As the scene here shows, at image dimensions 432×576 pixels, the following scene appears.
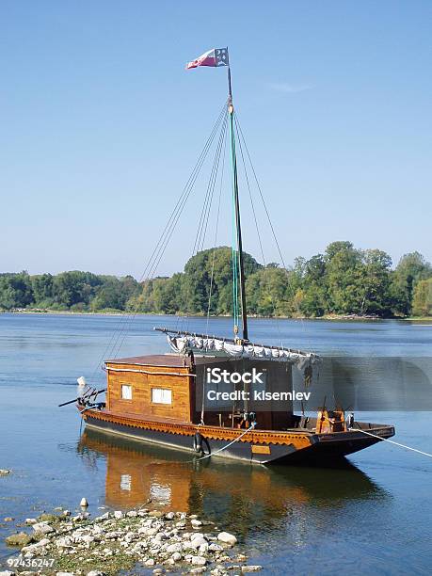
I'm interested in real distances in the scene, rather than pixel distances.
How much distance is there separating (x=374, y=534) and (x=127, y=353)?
58.0 meters

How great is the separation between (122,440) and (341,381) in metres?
26.4

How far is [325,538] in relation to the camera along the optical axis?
20.0 m

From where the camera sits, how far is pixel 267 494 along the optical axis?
24.0 m

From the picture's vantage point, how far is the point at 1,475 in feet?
85.1

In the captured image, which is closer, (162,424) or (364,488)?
(364,488)

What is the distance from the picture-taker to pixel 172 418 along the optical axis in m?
30.1

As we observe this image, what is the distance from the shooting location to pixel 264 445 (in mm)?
26953

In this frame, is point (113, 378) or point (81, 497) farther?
point (113, 378)

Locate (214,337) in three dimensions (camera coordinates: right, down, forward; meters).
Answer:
(-0.08, 2.05, 31.45)

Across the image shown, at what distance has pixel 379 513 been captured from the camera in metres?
22.4

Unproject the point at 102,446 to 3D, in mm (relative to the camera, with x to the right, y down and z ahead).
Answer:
(-4781, 6658, 31828)

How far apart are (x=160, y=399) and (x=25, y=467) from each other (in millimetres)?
5985

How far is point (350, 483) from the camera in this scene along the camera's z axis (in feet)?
84.3

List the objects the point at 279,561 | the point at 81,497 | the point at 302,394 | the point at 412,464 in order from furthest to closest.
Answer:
the point at 302,394 → the point at 412,464 → the point at 81,497 → the point at 279,561

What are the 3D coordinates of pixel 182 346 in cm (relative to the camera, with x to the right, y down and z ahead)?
(-136, 236, 3036)

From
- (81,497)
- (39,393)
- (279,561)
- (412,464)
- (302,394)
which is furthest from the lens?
(39,393)

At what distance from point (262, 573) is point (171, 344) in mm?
15158

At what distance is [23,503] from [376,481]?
11.8 metres

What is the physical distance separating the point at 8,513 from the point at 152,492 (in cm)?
480

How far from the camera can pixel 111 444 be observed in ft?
105

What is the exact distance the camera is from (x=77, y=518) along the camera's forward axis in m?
20.5

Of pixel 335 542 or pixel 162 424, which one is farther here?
pixel 162 424
